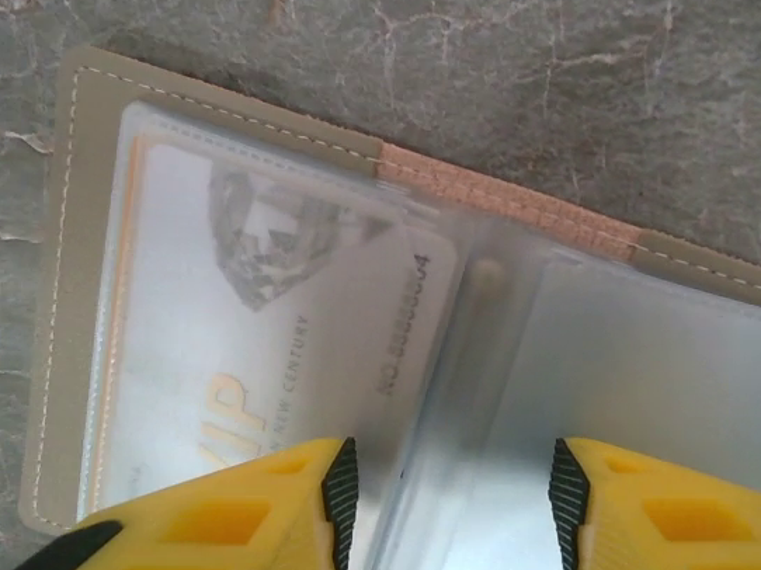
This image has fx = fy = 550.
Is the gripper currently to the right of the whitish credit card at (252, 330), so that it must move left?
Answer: yes
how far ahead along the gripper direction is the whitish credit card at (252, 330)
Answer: approx. 1.7 centimetres
